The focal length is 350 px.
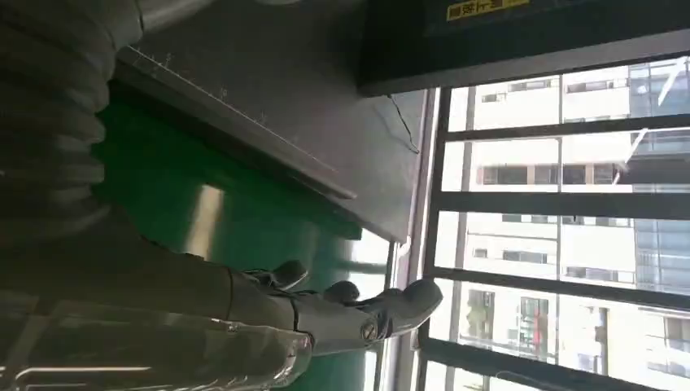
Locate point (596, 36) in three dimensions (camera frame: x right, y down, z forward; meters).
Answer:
(0.228, -0.146, 0.315)

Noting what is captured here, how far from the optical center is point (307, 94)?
361 millimetres

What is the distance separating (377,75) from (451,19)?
101mm

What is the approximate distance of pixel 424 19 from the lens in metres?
0.409

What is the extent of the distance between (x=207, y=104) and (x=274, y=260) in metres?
0.204

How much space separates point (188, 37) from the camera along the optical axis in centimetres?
24.0

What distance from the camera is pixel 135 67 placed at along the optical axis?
21.2 centimetres

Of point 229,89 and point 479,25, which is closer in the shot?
point 229,89

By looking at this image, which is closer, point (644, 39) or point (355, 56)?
point (644, 39)

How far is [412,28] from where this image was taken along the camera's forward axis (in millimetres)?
415

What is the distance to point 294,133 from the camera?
0.345m

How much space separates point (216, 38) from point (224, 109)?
5.2cm

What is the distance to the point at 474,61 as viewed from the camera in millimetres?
370

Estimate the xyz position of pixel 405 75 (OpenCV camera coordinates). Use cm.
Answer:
(7.0, -14.3, 40.9)

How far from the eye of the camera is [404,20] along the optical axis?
0.422 metres

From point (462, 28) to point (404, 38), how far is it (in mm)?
67

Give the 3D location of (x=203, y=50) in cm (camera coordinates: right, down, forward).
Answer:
(-10.2, -10.6, 25.0)

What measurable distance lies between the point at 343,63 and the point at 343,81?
2.2 centimetres

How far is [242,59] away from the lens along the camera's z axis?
28.4 centimetres

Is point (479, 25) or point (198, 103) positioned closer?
point (198, 103)

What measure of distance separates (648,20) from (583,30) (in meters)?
0.046
